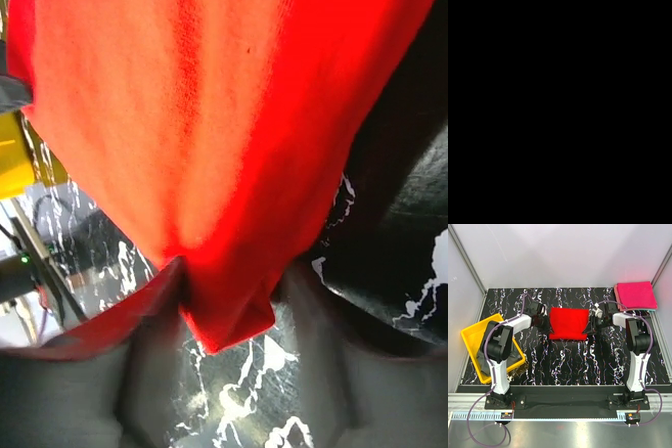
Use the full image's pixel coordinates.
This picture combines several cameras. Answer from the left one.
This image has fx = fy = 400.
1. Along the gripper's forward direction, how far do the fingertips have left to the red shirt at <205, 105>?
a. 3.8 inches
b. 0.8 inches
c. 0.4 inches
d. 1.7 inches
b
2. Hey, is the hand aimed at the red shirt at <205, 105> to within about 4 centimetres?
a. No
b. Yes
a
